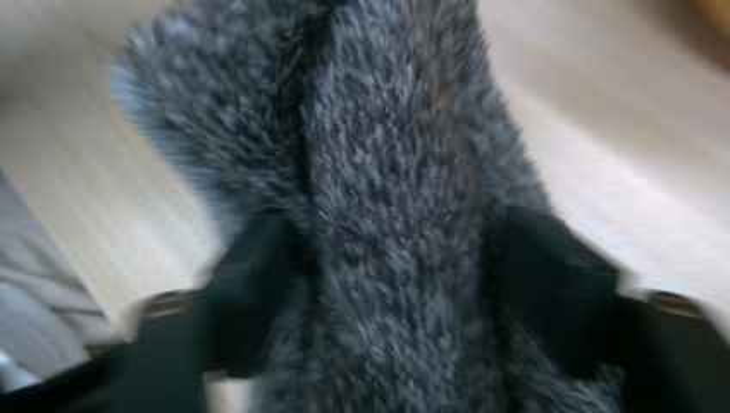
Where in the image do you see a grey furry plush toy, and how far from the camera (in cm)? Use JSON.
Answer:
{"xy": [388, 188], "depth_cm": 8.5}

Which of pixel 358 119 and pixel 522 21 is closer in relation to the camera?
pixel 358 119

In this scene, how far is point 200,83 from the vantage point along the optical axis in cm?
8.4

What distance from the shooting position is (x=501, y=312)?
9.4 centimetres

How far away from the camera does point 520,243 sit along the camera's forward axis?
3.37 inches

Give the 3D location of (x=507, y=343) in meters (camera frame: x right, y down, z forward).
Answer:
(0.035, 0.033, 0.092)

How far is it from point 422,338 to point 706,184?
126 millimetres

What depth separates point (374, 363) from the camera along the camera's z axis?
0.279 ft

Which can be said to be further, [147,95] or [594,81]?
[594,81]

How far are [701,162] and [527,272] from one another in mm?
107

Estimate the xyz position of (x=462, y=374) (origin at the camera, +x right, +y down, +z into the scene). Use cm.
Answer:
(2.3, 3.8, 8.6)

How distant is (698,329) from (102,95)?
8.74 inches

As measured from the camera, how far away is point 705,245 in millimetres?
129

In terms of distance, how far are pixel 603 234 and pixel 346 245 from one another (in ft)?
0.339

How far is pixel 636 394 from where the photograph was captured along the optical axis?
0.061 m

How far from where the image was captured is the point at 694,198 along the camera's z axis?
0.133m

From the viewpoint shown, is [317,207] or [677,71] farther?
[677,71]

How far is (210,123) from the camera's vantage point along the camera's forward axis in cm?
8.5
